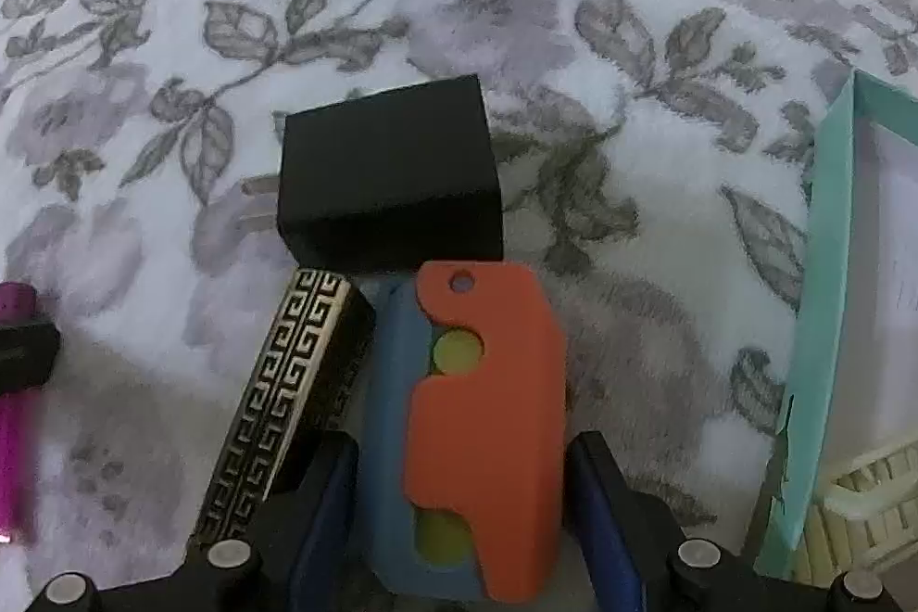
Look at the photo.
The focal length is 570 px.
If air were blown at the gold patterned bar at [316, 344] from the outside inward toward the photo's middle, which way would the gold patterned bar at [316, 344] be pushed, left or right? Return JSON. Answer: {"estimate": "right"}
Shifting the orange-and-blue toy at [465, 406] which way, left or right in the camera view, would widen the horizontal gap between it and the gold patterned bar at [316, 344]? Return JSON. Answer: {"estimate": "right"}
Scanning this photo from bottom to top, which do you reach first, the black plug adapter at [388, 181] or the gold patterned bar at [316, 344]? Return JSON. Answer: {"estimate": "the gold patterned bar"}
